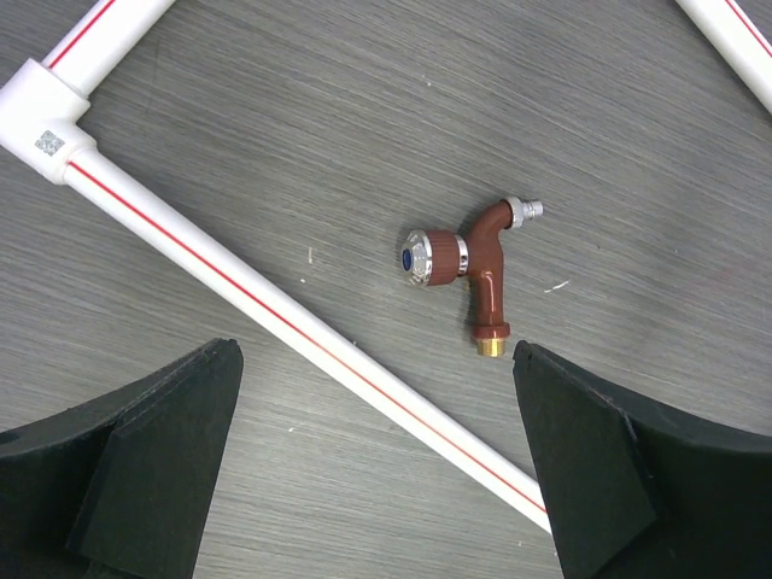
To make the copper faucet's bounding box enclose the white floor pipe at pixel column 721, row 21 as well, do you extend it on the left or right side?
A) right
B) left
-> A) right
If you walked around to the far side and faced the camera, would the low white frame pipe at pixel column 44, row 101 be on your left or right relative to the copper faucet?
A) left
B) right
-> B) right
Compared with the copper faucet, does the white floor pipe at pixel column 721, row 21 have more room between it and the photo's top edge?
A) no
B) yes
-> A) no
